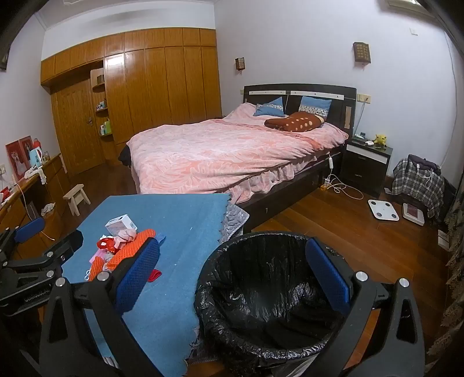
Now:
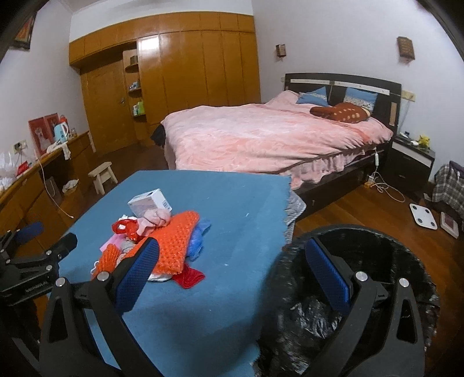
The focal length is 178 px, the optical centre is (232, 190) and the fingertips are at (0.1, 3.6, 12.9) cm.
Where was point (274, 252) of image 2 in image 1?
[209, 254]
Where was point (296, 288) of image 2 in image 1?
[218, 277]
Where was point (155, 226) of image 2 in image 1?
[126, 241]
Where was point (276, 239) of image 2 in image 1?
[212, 245]
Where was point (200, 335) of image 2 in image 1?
[159, 312]
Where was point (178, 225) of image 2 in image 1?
[141, 239]
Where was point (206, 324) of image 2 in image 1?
[162, 304]
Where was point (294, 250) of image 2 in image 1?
[218, 252]
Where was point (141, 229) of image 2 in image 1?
[117, 244]
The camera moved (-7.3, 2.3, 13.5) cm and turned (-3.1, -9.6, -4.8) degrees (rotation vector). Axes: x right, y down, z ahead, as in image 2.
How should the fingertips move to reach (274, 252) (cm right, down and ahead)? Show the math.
Same point in image 1: (209, 254)
Lens distortion: too large to triangulate
Depth by eye ≈ 30.3 cm
Right of the camera ≈ 7.6 cm
Down from the camera ≈ 11.3 cm
Offset = (right, down, depth) - fingertips = (7.6, 11.3, 30.3) - (0.1, 3.6, 12.9) = (7.5, 7.7, 17.4) cm
Would the fingertips close on that exact spot? no
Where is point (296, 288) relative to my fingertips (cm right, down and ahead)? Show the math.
Same point in image 1: (218, 277)
Lens distortion: too large to triangulate
Depth by eye ≈ 20.2 cm
Right of the camera ≈ 8.6 cm
Down from the camera ≈ 13.3 cm
Offset = (right, down, depth) - fingertips = (8.6, 13.3, 20.2) - (0.1, 3.6, 12.9) = (8.5, 9.7, 7.3) cm
Would the fingertips close on that exact spot? no
